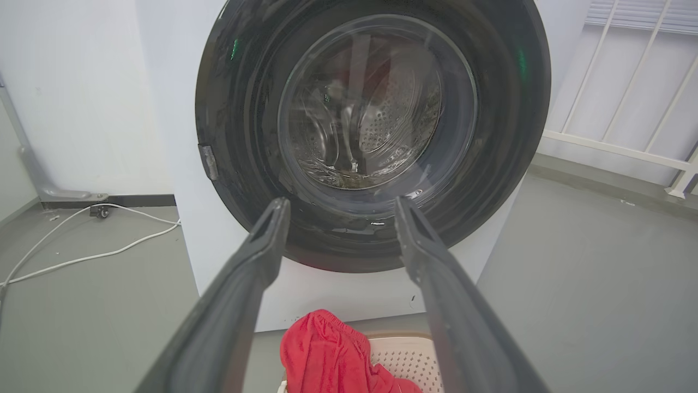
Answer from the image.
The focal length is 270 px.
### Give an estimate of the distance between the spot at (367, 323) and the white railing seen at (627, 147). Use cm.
172.1 centimeters

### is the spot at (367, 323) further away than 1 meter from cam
nope

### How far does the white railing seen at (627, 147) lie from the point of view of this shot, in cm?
138.1 centimeters

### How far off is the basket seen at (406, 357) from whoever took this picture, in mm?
498 millimeters

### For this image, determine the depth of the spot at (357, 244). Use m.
0.476 meters

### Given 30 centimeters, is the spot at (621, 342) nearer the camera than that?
nope

